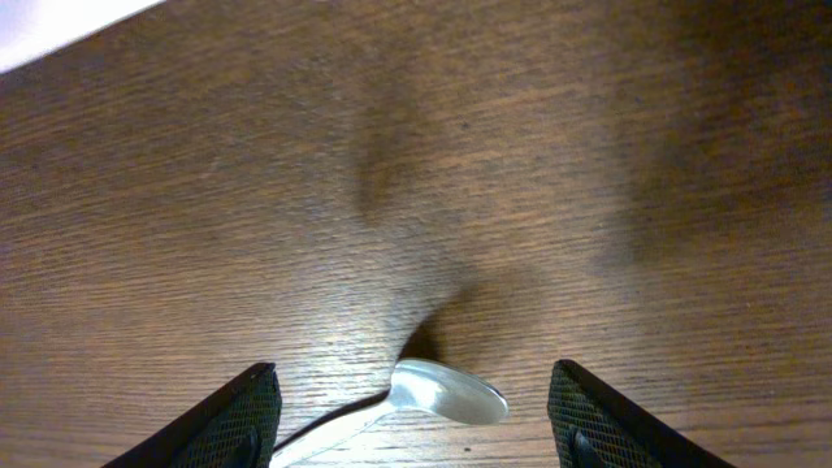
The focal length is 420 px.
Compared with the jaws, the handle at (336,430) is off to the left.
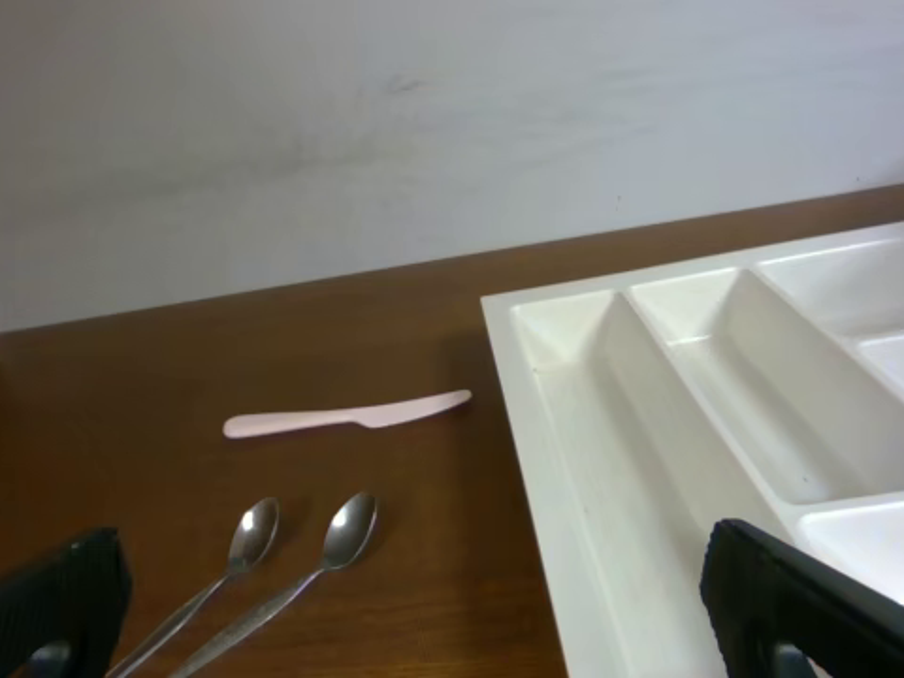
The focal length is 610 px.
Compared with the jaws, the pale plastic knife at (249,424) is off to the left.
